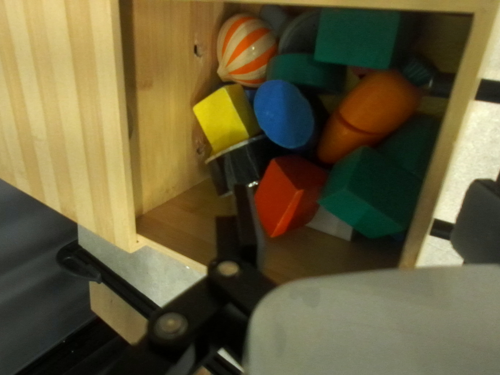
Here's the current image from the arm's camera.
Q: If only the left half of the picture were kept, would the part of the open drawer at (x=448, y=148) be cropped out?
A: Yes
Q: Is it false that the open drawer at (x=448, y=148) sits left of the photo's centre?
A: Yes
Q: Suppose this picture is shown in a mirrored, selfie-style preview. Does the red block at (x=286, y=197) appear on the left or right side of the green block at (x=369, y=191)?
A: Right
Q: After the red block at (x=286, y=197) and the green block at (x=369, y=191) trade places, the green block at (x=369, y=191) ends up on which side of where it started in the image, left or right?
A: Left
